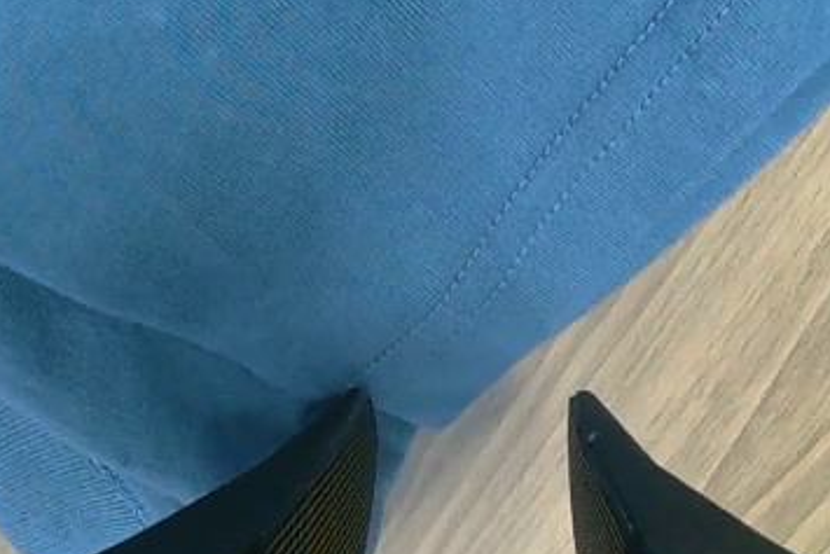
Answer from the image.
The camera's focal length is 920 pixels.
tcp to the blue cloth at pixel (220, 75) along the approach axis, how far
Use cm. Number only.
1.9
Need the left-right offset of the blue cloth wrt the fingertips. Use cm. Number only. Use signs: + is right.
-3.2
